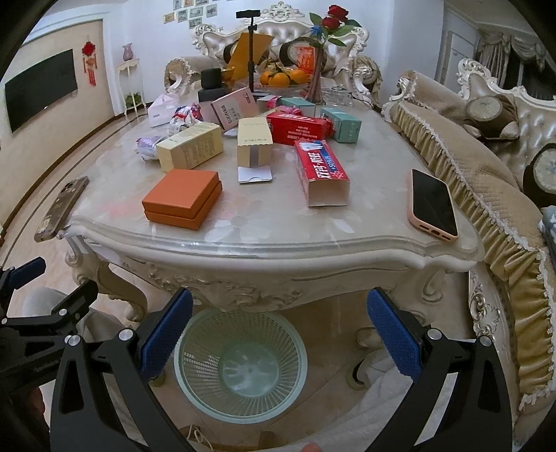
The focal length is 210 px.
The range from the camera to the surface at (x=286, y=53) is 140 centimetres.
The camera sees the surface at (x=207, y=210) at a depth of 22 centimetres.
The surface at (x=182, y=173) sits 23 centimetres from the camera.
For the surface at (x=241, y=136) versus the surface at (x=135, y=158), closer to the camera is the surface at (x=241, y=136).
